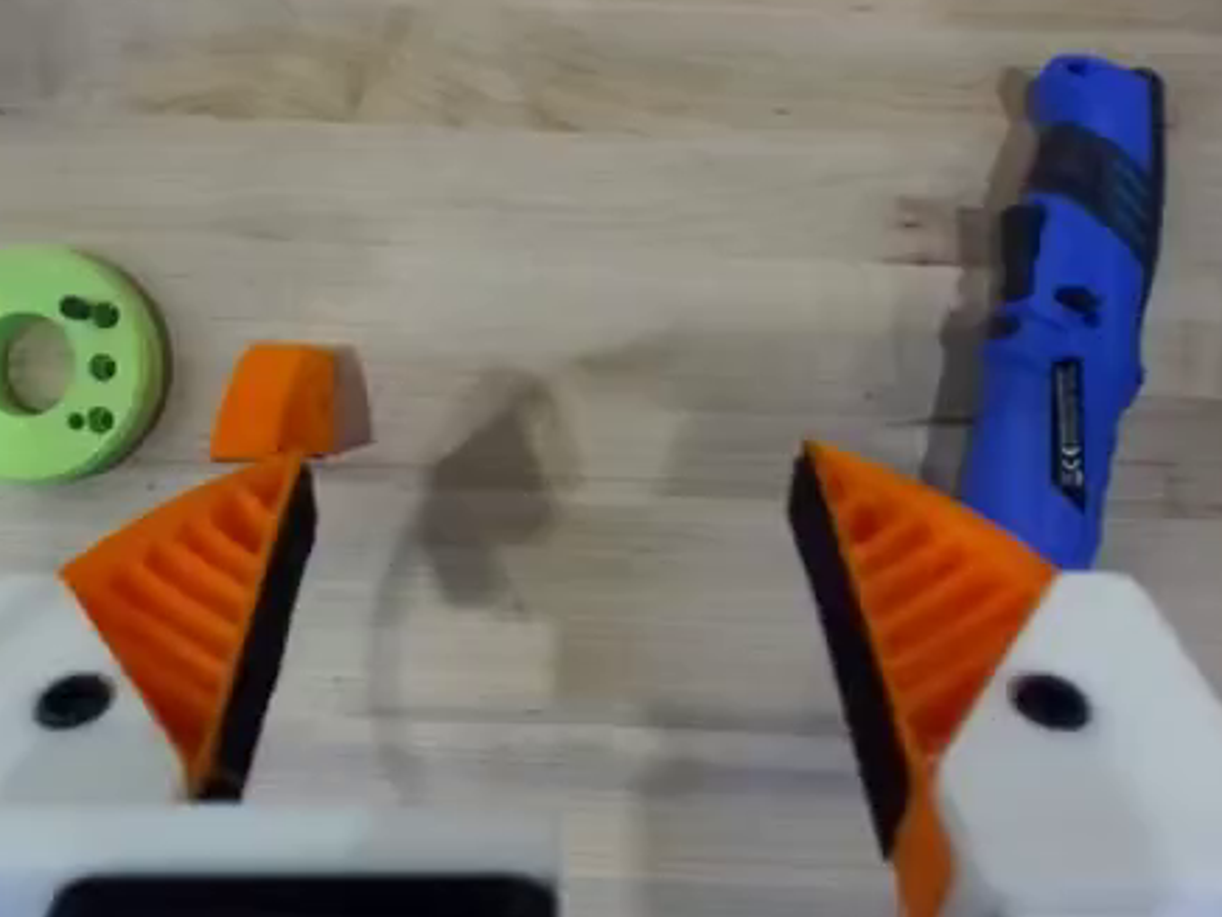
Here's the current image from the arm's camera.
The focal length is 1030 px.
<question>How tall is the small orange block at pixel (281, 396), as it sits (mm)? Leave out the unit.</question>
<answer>91</answer>
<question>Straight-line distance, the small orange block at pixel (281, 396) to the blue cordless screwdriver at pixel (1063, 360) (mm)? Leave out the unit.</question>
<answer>259</answer>
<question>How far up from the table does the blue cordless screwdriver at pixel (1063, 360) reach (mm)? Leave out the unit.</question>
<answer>46</answer>
